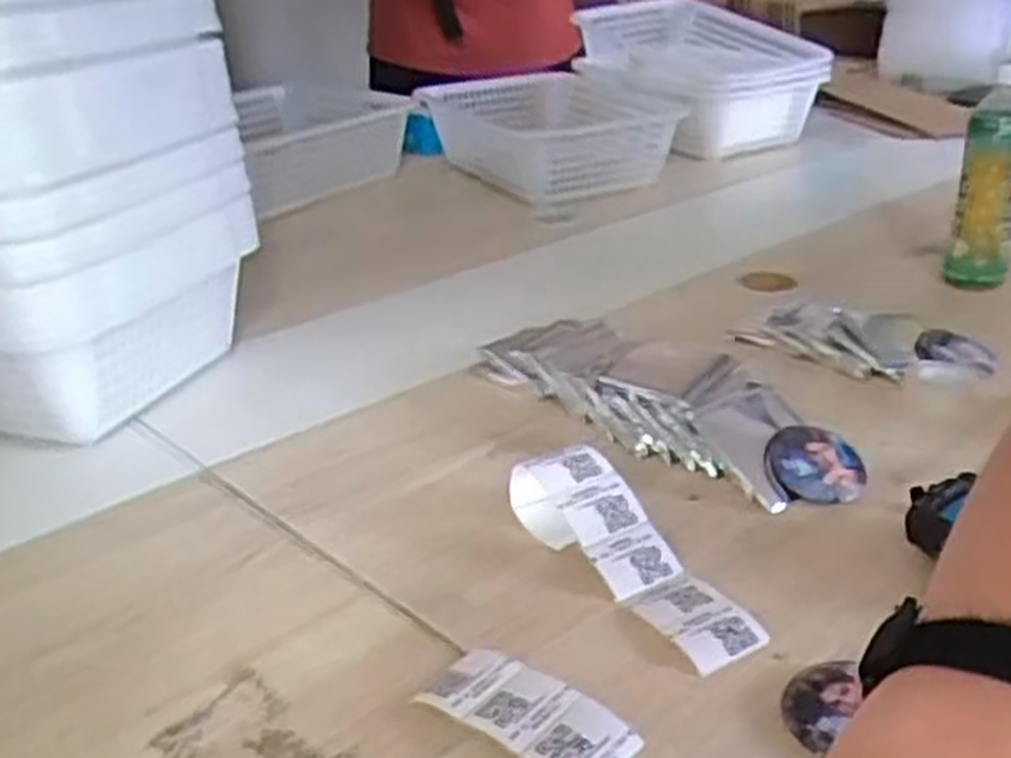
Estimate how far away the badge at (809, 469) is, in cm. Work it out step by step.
Edges: (763, 464), (864, 465)
Actual size: about 7.2 cm
Apparent size = sqrt((864 - 763)^2 + (465 - 464)^2) = 101 px
Focal length: about 1040 px
Distance = focal length * actual size / apparent size = 1040 * 7.2 / 101 = 74.1 cm
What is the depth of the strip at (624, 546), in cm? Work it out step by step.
Edges: (529, 460), (731, 663)
Actual size: about 17.6 cm
Apparent size = sqrt((731 - 529)^2 + (663 - 460)^2) = 286 px
Distance = focal length * actual size / apparent size = 1040 * 17.6 / 286 = 64.0 cm
